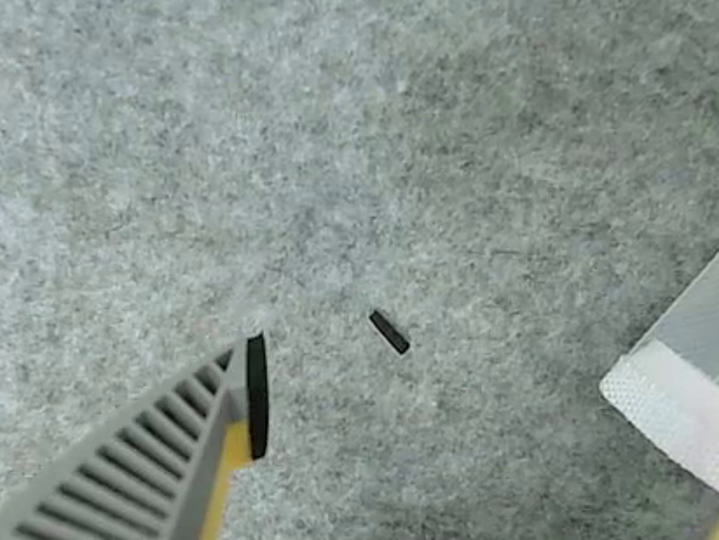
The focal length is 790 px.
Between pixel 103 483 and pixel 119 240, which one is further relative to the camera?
pixel 119 240

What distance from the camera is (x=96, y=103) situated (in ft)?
0.543

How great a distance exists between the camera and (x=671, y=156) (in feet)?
0.595

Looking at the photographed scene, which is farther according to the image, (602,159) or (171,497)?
(602,159)

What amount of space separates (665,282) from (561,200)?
34 mm

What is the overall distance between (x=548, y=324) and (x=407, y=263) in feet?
0.125

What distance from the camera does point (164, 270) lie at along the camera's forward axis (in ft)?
0.589

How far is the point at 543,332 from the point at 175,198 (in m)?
0.093

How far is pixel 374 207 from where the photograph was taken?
0.179m

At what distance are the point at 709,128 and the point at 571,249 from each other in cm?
3.9

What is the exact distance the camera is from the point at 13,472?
0.194m

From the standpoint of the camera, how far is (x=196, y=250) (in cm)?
17.8

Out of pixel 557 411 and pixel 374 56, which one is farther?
pixel 557 411

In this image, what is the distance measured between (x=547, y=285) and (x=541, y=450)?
45 mm

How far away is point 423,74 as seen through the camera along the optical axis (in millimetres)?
169

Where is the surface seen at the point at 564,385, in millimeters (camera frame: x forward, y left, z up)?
(200, -50, -28)

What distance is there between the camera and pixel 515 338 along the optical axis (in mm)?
194

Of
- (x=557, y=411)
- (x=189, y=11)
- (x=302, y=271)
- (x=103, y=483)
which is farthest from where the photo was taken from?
(x=557, y=411)

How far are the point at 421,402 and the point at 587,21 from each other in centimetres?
9.5

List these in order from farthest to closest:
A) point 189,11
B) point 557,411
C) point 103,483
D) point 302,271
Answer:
point 557,411 → point 302,271 → point 189,11 → point 103,483

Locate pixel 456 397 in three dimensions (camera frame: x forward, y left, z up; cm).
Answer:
(19.9, -2.4, -3.1)

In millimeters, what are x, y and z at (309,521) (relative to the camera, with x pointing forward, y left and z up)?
(208, 13, -65)

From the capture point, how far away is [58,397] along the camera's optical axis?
0.616 feet
